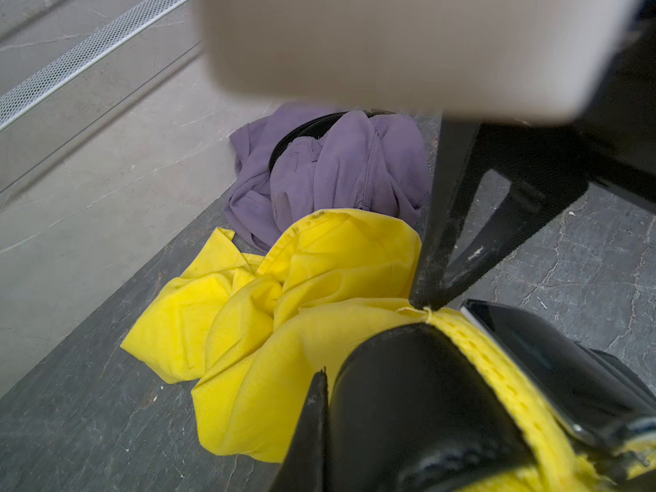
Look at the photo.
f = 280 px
how far past the spot at (94, 33) is the spot at (109, 279), depth-wise
Answer in a sentence. The spot at (109, 279) sits 166 millimetres further back.
how far past the purple garment seen at (335, 171) is the spot at (147, 34), depth-wise
Answer in a sentence. The spot at (147, 34) sits 69 millimetres further back.
how far past the spot at (650, 222) is the spot at (145, 41), depth-wise
Answer in a sentence. The spot at (145, 41) sits 157 millimetres further back.
how far past the spot at (27, 37) is the spot at (128, 83), depth-wise
Answer in a sentence. The spot at (128, 83) sits 84 millimetres further back.
What's the distance between the spot at (94, 33) and the spot at (128, 83)? Tell me briefly. roughly 68 millimetres
Kindly provide the distance between the spot at (27, 37) and the purple garment seen at (335, 171). Tell me briefly. About 447 millimetres.
Could you tell me how far apart the spot at (147, 34) and the spot at (109, 279) really are? Tell me briefly. Roughly 430 millimetres.
Tell me how far it is between the spot at (650, 222) and the spot at (145, 41). Answer in a sentence. I'd say 725 millimetres.
